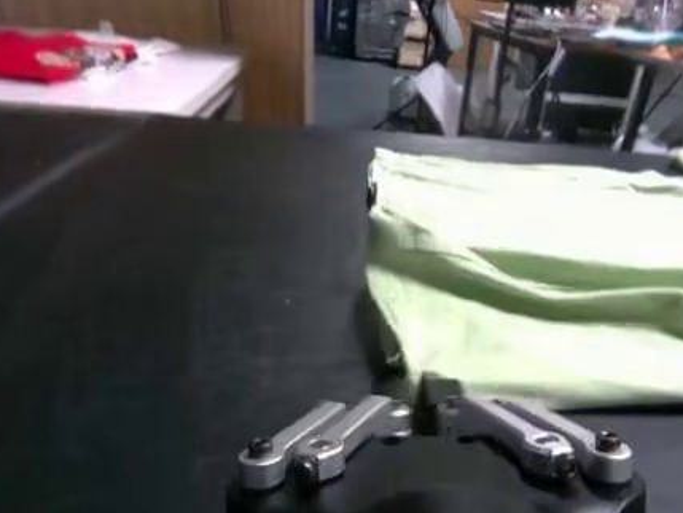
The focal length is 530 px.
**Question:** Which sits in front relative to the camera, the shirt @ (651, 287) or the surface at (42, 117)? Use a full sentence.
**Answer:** Comparing the shirt @ (651, 287) with the surface at (42, 117), the nearer to the camera is the shirt @ (651, 287).

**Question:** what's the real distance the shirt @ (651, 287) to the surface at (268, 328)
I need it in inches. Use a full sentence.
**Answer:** Taking depth into account, the shirt @ (651, 287) and the surface at (268, 328) are 9 inches apart.

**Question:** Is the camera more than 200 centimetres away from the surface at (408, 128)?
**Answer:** yes

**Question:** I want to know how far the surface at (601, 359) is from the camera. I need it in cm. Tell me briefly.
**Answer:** The surface at (601, 359) sits 24 centimetres from the camera.

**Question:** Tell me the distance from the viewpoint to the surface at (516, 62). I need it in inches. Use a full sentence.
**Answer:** From where the picture was taken, the surface at (516, 62) is about 117 inches away.

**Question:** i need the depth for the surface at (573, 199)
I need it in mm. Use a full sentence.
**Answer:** From the lens, the surface at (573, 199) is about 413 millimetres away.

